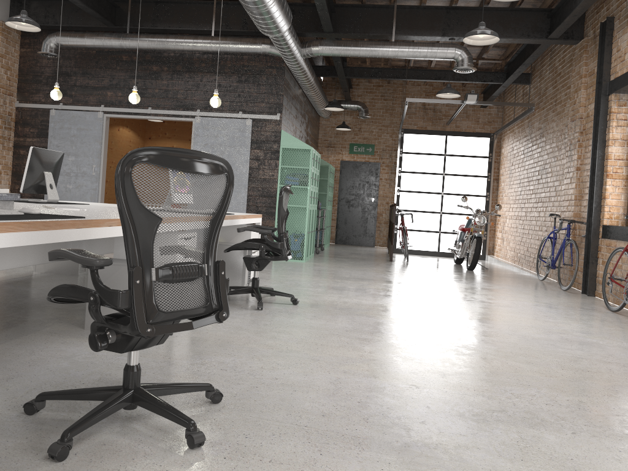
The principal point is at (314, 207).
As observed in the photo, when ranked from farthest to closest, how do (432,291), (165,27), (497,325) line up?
(165,27) → (432,291) → (497,325)

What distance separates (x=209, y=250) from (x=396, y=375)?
1.41 meters

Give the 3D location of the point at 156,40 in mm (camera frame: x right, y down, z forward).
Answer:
(-2415, -2566, 8306)

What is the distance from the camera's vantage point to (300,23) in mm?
8446

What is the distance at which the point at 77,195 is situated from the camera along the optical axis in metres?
9.09

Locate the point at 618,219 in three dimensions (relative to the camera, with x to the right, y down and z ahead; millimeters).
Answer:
(3791, 140, 6763)

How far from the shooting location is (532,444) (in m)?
2.20

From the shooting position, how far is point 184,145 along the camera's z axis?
46.4 feet

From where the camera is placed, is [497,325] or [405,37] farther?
[405,37]

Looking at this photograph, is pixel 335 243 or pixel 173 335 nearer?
pixel 173 335

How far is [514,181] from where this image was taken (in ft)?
37.6

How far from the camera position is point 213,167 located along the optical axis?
84.3 inches

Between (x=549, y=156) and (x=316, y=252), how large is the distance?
4.44 meters

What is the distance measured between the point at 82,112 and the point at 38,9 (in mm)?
1819

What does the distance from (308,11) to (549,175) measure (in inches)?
189

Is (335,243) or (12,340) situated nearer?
(12,340)

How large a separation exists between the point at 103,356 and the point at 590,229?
626 cm

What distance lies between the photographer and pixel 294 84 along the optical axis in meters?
9.66

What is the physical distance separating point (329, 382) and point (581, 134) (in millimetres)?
6443

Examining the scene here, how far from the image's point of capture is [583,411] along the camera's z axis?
263cm

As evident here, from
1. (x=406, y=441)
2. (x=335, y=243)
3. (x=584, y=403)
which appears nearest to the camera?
(x=406, y=441)

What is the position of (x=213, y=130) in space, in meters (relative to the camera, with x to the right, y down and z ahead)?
(-1.64, -1.25, 8.82)

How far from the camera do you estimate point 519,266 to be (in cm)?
1065
